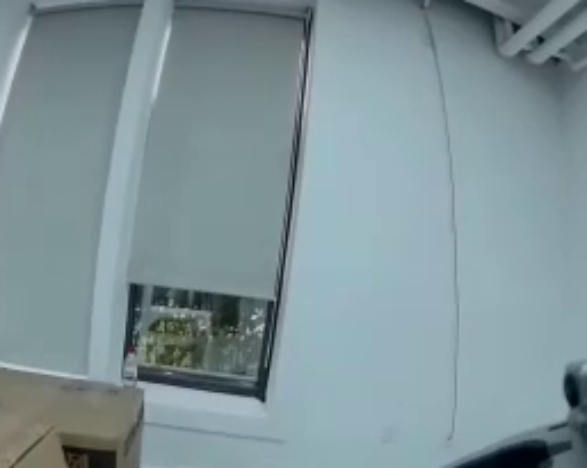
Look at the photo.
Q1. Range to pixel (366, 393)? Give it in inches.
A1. 57.5 inches

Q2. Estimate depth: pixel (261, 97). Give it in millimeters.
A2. 1739 millimeters

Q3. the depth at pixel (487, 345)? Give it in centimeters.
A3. 160.8 centimeters

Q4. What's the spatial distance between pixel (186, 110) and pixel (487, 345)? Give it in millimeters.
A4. 1886 millimeters

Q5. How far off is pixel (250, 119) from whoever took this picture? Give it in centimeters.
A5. 170.9 centimeters

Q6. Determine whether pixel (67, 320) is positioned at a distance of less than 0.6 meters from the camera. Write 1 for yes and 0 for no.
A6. 0

